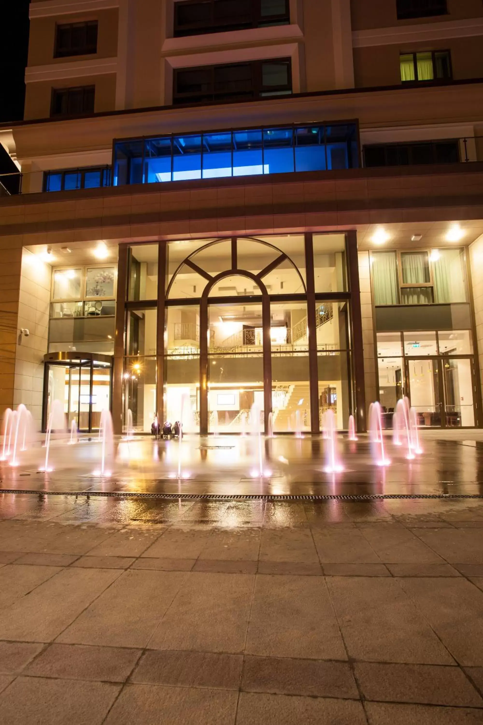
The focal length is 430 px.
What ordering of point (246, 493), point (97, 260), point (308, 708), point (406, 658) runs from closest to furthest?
1. point (308, 708)
2. point (406, 658)
3. point (246, 493)
4. point (97, 260)

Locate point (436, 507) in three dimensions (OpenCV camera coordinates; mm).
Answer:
(2741, 2043, 6078)

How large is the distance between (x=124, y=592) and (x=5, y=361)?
20308 mm

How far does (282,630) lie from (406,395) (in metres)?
20.7

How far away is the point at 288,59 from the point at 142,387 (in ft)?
63.8

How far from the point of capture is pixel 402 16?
77.2 feet

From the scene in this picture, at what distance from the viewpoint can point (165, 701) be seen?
2.20 m

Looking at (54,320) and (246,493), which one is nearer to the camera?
(246,493)

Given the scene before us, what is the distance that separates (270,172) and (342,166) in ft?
11.7

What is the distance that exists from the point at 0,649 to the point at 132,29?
30.7 m

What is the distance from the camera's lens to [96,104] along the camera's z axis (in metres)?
24.5

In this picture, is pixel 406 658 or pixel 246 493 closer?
pixel 406 658

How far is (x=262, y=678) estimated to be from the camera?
2385 millimetres

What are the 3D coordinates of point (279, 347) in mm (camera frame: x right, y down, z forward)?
(1858, -723, 21344)

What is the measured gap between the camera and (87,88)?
24.9m

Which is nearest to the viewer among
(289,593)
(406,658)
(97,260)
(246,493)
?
(406,658)

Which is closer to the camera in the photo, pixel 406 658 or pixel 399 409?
pixel 406 658

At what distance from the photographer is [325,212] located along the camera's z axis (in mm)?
20594

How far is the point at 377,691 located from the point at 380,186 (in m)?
21.6

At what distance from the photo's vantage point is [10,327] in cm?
2116

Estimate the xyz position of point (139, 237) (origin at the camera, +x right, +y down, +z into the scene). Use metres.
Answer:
(-5.12, -6.30, 21.75)

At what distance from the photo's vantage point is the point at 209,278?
2217 cm

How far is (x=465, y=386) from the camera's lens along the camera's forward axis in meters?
21.6
